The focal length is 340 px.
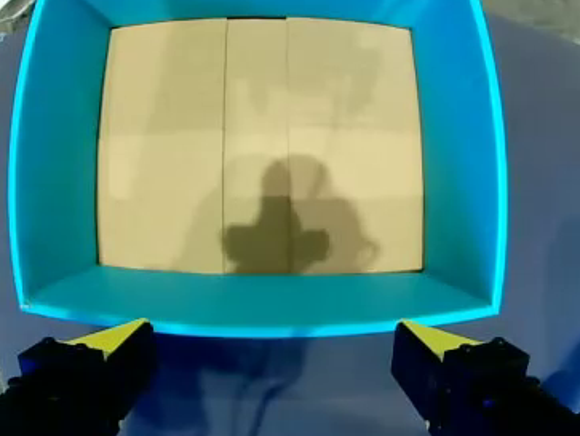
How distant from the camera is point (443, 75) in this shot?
27.7 centimetres

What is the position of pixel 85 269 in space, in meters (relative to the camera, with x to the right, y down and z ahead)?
(-0.212, 0.056, 0.303)

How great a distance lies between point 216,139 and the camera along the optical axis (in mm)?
331

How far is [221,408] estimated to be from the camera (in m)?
0.35

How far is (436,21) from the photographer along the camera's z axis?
26.6 centimetres

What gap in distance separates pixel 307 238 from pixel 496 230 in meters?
0.18

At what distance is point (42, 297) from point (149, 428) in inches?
10.04

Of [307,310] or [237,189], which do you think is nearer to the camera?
[307,310]

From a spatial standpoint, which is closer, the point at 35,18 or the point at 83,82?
the point at 35,18

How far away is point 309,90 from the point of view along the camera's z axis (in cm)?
33.3

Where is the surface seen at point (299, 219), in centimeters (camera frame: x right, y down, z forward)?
(1.0, 0.2, 34.0)

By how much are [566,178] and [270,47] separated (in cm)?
43.7

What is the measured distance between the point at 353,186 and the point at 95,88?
0.30 m

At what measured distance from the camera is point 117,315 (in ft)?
0.68

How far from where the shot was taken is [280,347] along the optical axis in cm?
35.1

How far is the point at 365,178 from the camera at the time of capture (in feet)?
1.12

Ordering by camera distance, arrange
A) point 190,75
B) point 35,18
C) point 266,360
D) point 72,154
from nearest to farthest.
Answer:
point 35,18 < point 72,154 < point 190,75 < point 266,360

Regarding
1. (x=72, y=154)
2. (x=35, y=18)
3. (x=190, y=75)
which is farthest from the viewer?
(x=190, y=75)

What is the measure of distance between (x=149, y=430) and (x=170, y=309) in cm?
26.4

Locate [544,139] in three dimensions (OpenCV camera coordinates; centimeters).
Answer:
(34.7, -9.9, 35.4)

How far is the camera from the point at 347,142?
13.30 inches

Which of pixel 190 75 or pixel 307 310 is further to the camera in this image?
pixel 190 75

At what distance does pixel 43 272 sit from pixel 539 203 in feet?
1.83
